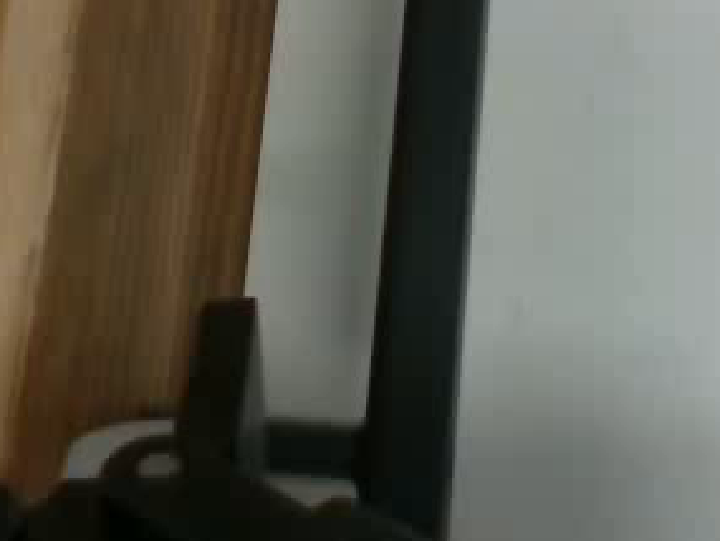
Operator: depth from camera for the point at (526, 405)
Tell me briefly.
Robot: Estimated at 316 millimetres.
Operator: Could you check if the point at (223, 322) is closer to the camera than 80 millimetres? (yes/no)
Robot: No.
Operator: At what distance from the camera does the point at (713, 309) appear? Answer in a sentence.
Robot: That's 313 millimetres.
